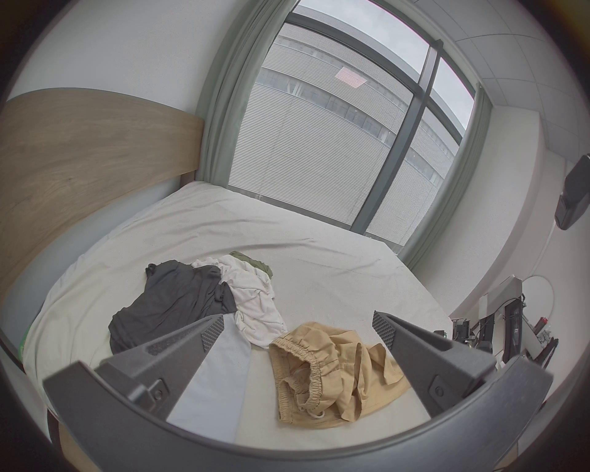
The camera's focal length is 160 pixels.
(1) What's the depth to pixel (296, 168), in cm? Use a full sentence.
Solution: The camera is separated from pixel (296, 168) by 131.3 centimetres.
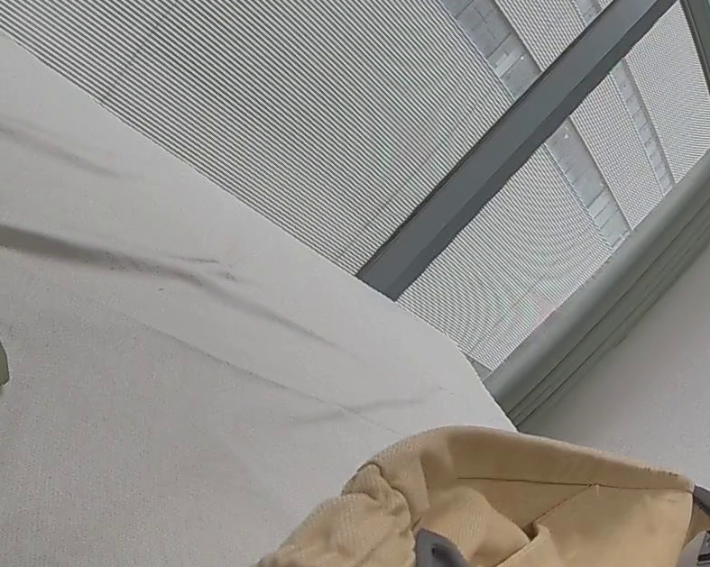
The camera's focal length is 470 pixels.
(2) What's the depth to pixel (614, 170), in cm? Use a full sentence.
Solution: The camera is separated from pixel (614, 170) by 159.0 centimetres.
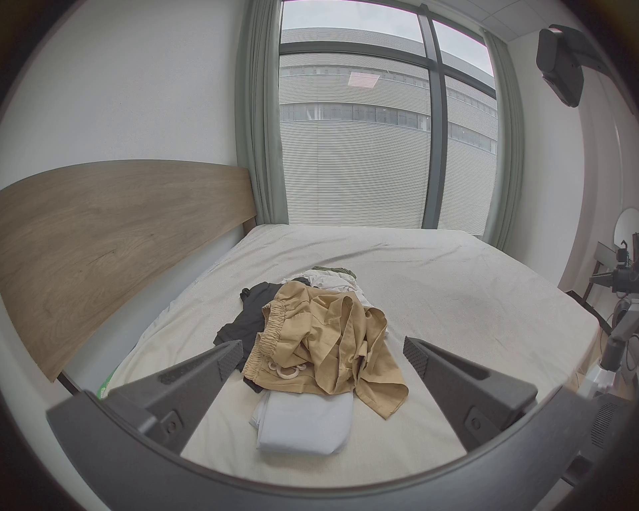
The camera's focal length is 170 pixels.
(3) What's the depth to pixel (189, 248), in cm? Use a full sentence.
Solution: The camera is separated from pixel (189, 248) by 61.5 centimetres.
